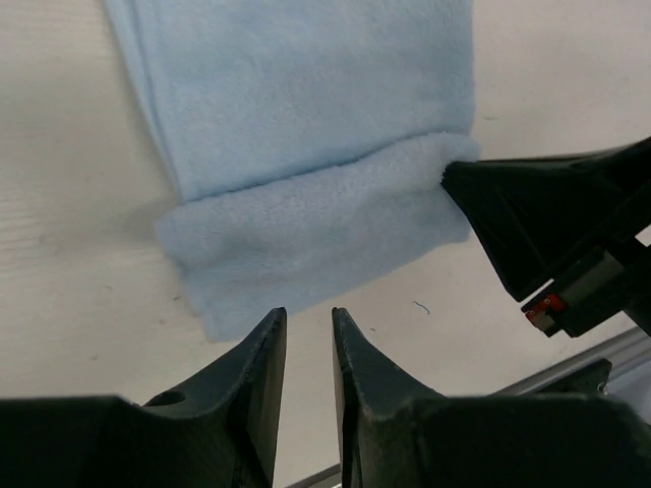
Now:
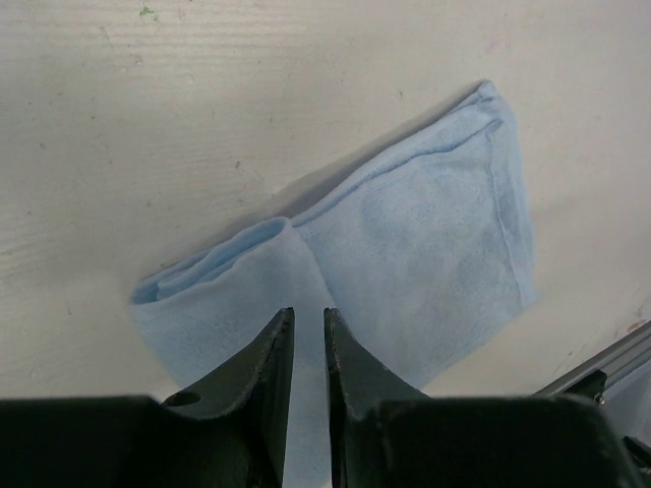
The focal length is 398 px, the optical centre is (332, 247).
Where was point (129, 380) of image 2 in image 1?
[138, 268]
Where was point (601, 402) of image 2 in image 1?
[605, 391]
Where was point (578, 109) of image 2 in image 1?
[607, 66]
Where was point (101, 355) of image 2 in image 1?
[112, 234]
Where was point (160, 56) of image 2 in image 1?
out of view
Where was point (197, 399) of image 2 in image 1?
on the gripper
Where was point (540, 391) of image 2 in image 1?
[544, 371]
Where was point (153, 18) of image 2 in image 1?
out of view
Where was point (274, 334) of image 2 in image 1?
on the gripper
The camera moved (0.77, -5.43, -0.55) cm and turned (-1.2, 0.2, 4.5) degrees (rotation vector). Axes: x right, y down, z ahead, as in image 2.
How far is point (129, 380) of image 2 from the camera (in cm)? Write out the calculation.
In image 1: (138, 268)
Lens distortion: small
With the camera's turn undone = (138, 268) rotated by (1.2, -0.2, -4.5) degrees = (138, 275)
Parallax in y = 275 − 380 = -105 px
Pixels from centre = 275 − 247 = 28 px
Depth = (focal length × move down − pixels from centre × move ahead) ÷ parallax = (398 × (-5.43) − 28 × (-0.55)) ÷ (-105) = (-2161.14 − (-15.4)) ÷ (-105) = -2145.74 ÷ (-105) = 20.4 cm
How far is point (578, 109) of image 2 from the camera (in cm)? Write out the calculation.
In image 1: (607, 66)
Lens distortion: small
With the camera's turn undone = (607, 66) rotated by (1.2, -0.2, -4.5) degrees = (592, 35)
Parallax in y = 35 − 109 = -74 px
Pixels from centre = 35 − 247 = -212 px
Depth = (focal length × move down − pixels from centre × move ahead) ÷ parallax = (398 × (-5.43) − (-212) × (-0.55)) ÷ (-74) = (-2161.14 − 116.6) ÷ (-74) = -2277.74 ÷ (-74) = 30.8 cm
